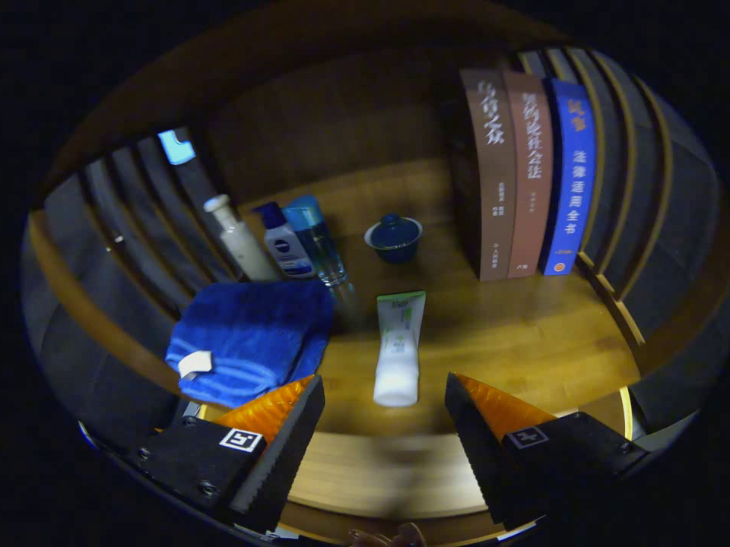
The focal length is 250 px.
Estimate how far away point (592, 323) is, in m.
0.193
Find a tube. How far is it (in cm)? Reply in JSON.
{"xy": [399, 349], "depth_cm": 20.5}
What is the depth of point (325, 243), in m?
0.281
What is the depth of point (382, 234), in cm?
31.0
